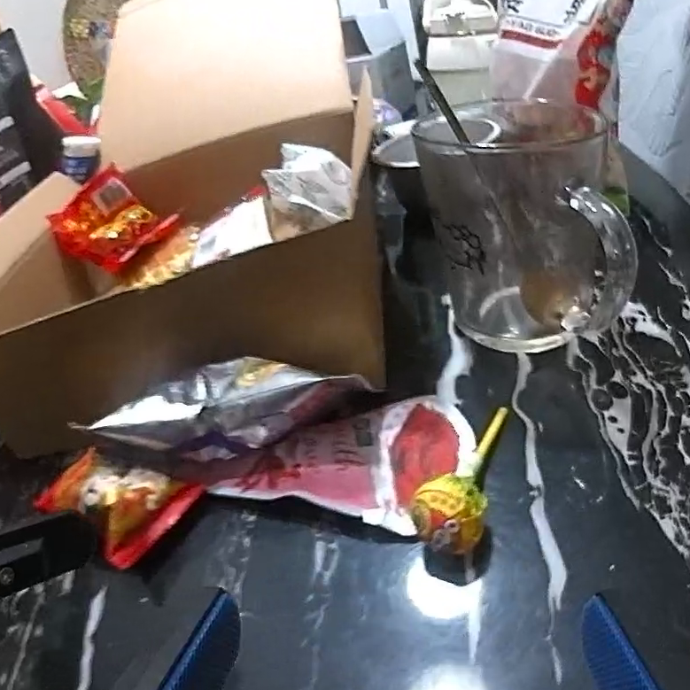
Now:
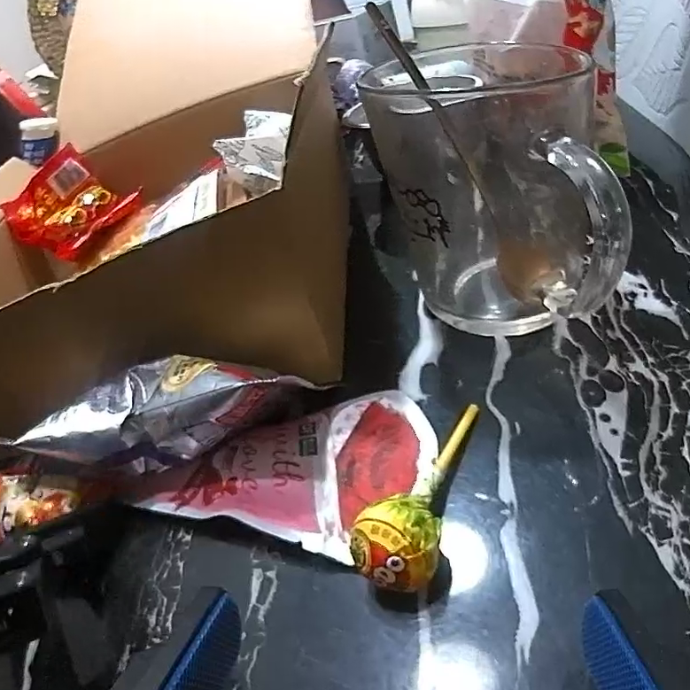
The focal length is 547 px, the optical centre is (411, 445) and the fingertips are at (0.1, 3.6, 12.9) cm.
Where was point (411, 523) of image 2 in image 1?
[465, 493]
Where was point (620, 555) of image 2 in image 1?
[629, 526]
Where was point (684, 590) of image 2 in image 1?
[683, 553]
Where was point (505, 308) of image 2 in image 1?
[524, 329]
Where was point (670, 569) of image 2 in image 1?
[671, 536]
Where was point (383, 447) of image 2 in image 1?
[428, 440]
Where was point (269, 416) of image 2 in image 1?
[325, 415]
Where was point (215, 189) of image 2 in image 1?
[264, 215]
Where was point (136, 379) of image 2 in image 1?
[208, 377]
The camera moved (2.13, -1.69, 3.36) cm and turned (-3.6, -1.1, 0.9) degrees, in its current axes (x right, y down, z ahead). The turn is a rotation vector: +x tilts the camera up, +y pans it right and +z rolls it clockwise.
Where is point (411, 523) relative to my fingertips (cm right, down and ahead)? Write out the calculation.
In image 1: (465, 493)
Lens distortion: small
With the camera's turn undone = (465, 493) rotated by (3.6, 1.1, -0.9) degrees = (476, 458)
Disparity in x = 476 - 411 = 65 px
Pixels from centre = 476 - 411 = 65 px
Depth = (focal length · move right - pixels from centre · move ahead) / disparity = (547 · 2.13 - 65 · 3.36) / 65 = (1165.11 - 218.4) / 65 = 946.71 / 65 = 14.6 cm
Right of the camera = (x - centre x) · depth / focal length = (411 - 411) · 14.6 / 547 = 0.0 cm
Down from the camera = (y - centre y) · depth / focal length = (523 - 445) · 14.6 / 547 = 2.1 cm
From the fingertips = (right, down, depth) - fingertips = (0.0, 2.1, 14.6) - (0.1, 3.6, 12.9) = (-0.1, -1.5, 1.7) cm
Would the fingertips close on that exact spot? no
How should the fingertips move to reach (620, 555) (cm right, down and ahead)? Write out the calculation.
In image 1: (629, 526)
Lens distortion: large, but it has little effect on this depth
With the camera's turn undone = (629, 526) rotated by (3.6, 1.1, -0.9) degrees = (641, 488)
Disparity in y = 488 - 555 = -67 px
Pixels from centre = 488 - 445 = 43 px
Depth = (focal length · move down - pixels from centre · move ahead) / disparity = (547 · (-1.69) - 43 · 3.36) / (-67) = (-924.43 - 144.48) / (-67) = -1068.91 / (-67) = 16.0 cm
Right of the camera ≈ 6.5 cm
Down from the camera ≈ 3.5 cm
From the fingertips = (right, down, depth) - fingertips = (6.5, 3.5, 16.0) - (0.1, 3.6, 12.9) = (6.4, -0.1, 3.1) cm
Would the fingertips close on that exact spot? no
